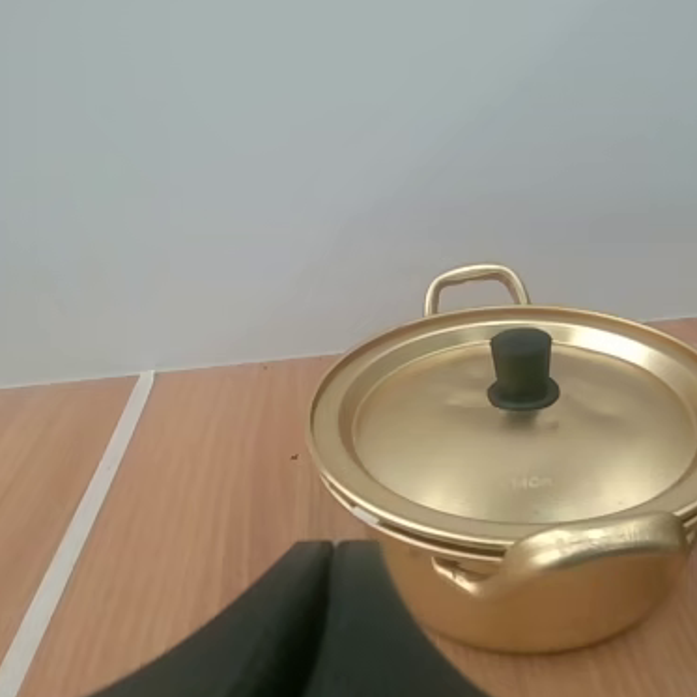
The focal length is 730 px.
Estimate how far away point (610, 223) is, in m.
0.465
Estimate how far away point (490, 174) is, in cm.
44.2
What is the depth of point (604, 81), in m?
0.418
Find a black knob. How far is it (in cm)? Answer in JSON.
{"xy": [522, 369], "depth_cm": 27.1}
